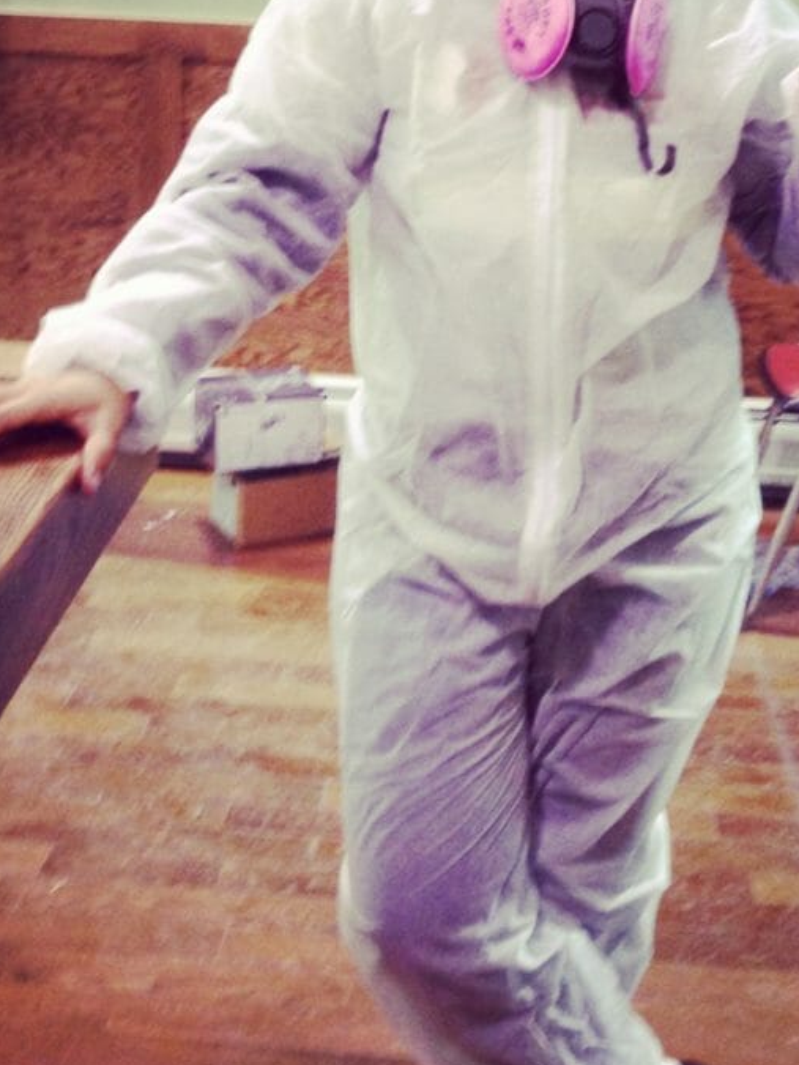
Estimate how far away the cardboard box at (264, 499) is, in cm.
367.4
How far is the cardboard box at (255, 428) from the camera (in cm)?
362.9
